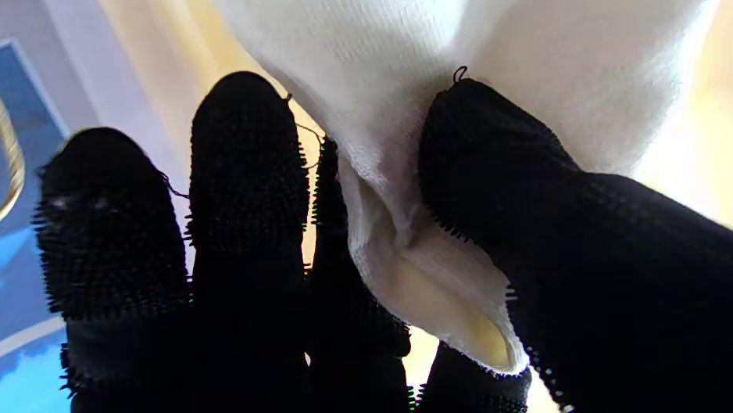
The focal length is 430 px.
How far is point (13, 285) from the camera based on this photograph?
1.095 ft

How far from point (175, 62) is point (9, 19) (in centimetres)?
11.1

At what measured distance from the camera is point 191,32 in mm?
350

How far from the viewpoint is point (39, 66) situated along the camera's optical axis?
0.31 meters

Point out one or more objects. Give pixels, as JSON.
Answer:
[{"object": "sock", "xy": [452, 55]}]

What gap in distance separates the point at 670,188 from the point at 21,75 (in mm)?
783

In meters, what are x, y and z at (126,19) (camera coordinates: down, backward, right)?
(-0.144, -0.329, -0.185)

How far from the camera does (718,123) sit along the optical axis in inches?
25.73

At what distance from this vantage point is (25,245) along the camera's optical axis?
13.03 inches

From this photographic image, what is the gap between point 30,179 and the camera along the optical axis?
12.49 inches

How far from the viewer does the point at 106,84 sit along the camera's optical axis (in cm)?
32.5

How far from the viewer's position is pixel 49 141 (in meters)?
0.32

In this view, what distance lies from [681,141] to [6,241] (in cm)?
80.9

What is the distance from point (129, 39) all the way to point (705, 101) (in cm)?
73.8

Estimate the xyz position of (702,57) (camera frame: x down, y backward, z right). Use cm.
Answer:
(-20.5, -61.0, 46.3)
